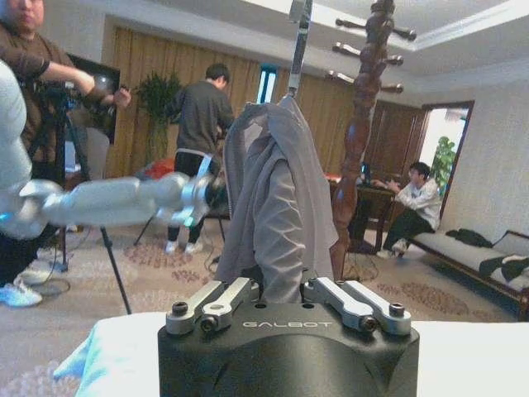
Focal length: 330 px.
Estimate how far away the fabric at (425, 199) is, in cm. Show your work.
Real size ≈ 38.5 cm
Edge pixels: (416, 212), (436, 186)
Size in the image = √((436 - 416)² + (212 - 186)²) = 33 px
Depth = focal length × real size / size in the image = 330 × 38.5 / 33 = 385.0 cm
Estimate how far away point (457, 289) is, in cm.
330.2
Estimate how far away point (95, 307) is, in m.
1.888
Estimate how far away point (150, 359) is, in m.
0.671
